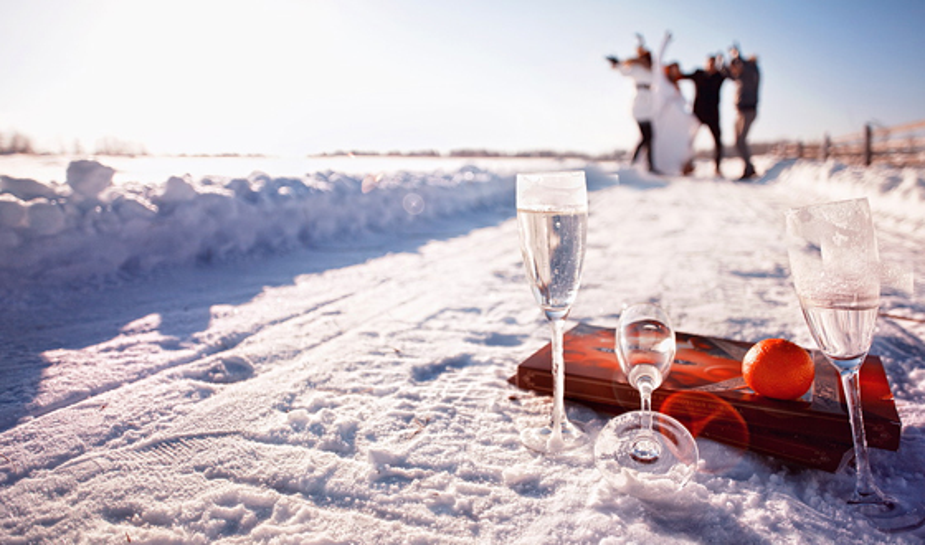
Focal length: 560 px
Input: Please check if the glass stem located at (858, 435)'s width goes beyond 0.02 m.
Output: No.
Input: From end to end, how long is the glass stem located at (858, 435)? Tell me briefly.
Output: around 0.100 m
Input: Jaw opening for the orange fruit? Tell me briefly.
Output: Somewhere near 0.061 m.
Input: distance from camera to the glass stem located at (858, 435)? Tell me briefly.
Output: About 0.444 m.
